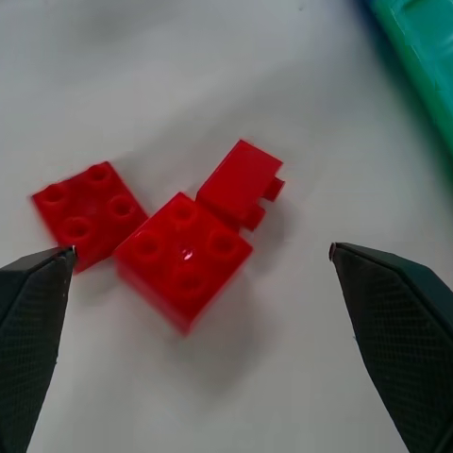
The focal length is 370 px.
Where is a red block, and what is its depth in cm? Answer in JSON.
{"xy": [181, 255], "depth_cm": 12.5}
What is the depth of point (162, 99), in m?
0.188
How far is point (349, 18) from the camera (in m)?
0.221
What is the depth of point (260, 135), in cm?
18.0
